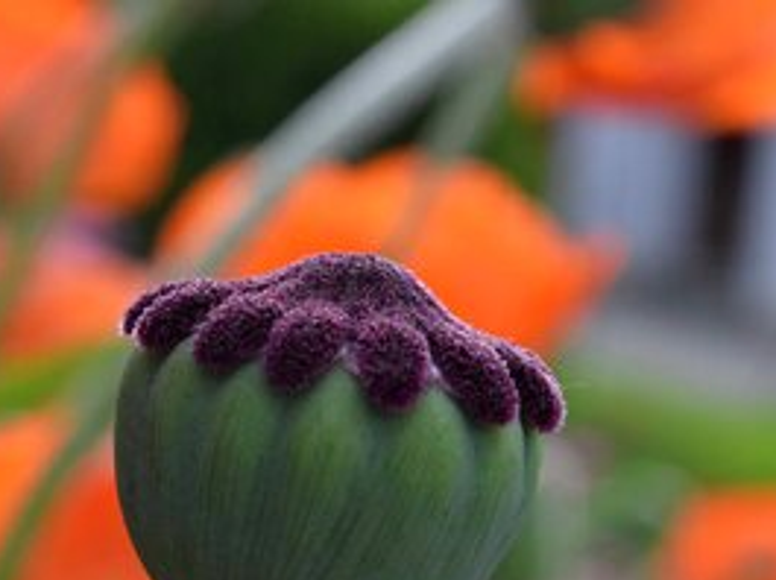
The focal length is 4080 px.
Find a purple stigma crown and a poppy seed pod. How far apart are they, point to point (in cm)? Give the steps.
Purple stigma crown: at (347, 335), depth ≈ 26.7 cm
Poppy seed pod: at (323, 467), depth ≈ 26.3 cm
Difference in the image plane ≈ 0.9 cm
Depth difference = 26.7 − 26.3 = 0.4 cm
Distance = √(difference in the image plane² + depth difference²) = √(0.9² + 0.4²) = 1.0 cm
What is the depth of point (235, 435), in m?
0.26
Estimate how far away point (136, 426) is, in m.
0.27
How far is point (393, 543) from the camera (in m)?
0.27
